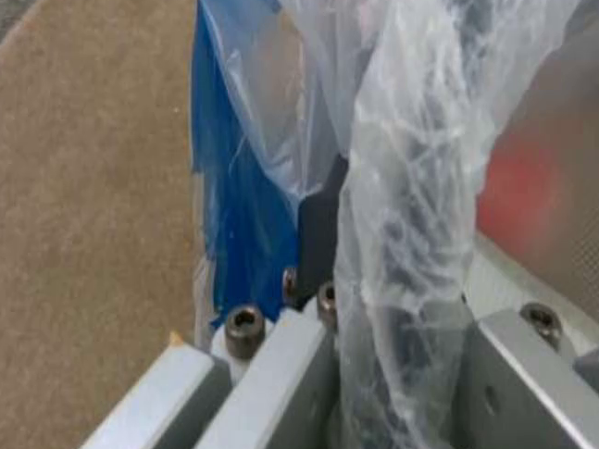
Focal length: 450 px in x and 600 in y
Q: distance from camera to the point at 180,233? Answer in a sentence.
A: The camera is 44.2 centimetres from the point at 180,233.
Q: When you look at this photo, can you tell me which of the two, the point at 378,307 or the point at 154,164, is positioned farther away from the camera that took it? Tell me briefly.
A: Probably the point at 154,164.
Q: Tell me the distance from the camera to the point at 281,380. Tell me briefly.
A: 8.2 centimetres, roughly.
